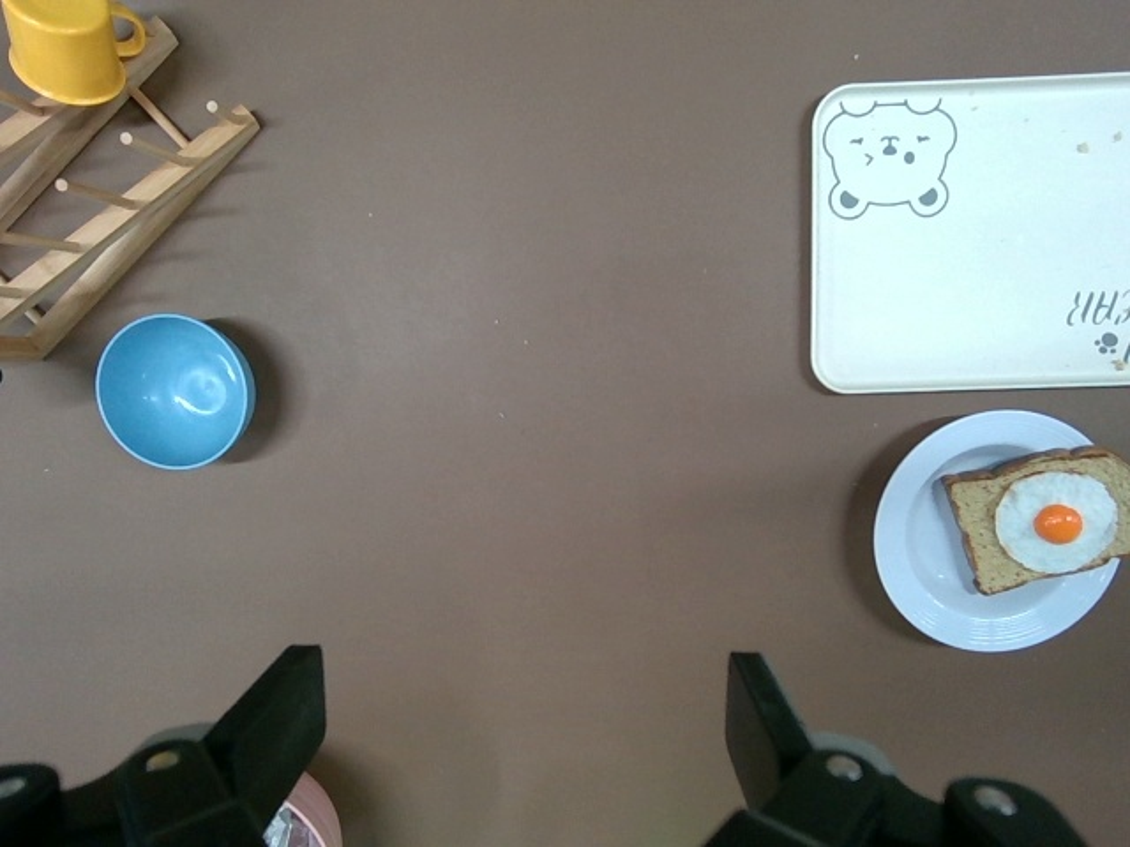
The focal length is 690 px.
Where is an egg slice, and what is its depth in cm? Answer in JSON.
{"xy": [1056, 519], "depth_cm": 57.4}
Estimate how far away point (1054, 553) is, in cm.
58.3
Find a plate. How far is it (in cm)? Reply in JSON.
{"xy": [920, 554], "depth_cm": 62.2}
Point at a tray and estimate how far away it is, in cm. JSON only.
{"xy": [971, 198], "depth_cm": 59.9}
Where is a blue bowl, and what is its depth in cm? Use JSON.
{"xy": [173, 383], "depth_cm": 62.3}
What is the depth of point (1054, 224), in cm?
59.9
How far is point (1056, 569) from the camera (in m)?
0.585
